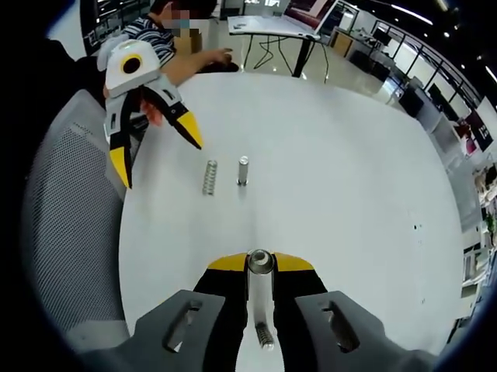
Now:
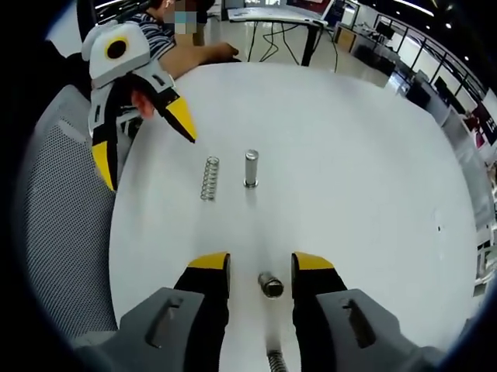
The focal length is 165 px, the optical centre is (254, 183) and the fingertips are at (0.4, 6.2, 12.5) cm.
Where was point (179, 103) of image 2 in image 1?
[188, 116]
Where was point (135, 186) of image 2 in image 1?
[145, 185]
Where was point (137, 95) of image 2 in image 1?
[145, 103]
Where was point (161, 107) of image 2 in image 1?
[173, 119]
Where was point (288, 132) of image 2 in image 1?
[276, 141]
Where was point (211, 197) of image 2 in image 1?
[211, 193]
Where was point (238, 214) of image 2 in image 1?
[232, 207]
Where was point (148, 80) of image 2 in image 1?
[159, 93]
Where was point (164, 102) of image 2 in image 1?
[174, 115]
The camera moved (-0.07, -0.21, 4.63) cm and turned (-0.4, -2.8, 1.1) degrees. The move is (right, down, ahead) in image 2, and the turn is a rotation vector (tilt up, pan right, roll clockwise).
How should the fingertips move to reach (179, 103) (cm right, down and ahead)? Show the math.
Match in image 1: (188, 116)
Lens distortion: too large to triangulate
Depth ≈ 14.7 cm
Right of the camera ≈ -8.0 cm
Down from the camera ≈ -8.5 cm
Offset = (right, down, depth) - fingertips = (-8.0, -8.5, 14.7) - (0.4, 6.2, 12.5) = (-8.4, -14.7, 2.2) cm
Between the fingers? no
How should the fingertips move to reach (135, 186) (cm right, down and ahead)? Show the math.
Match in image 1: (145, 185)
Lens distortion: too large to triangulate
Depth ≈ 18.7 cm
Right of the camera ≈ -16.8 cm
Down from the camera ≈ 0.5 cm
Offset = (right, down, depth) - fingertips = (-16.8, 0.5, 18.7) - (0.4, 6.2, 12.5) = (-17.2, -5.7, 6.2) cm
Between the fingers? no
